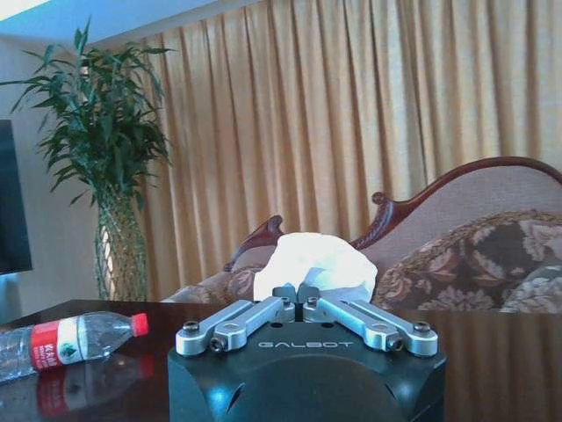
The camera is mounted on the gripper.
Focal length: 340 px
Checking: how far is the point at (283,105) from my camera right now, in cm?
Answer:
It's about 236.8 cm away.
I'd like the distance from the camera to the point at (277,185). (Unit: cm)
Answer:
Estimated at 240.0 cm.
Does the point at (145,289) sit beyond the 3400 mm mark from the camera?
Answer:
no
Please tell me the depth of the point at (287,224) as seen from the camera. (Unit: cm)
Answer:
Maybe 238.8 cm.
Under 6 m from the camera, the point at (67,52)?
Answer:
yes
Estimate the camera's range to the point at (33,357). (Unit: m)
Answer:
Its depth is about 0.449 m.
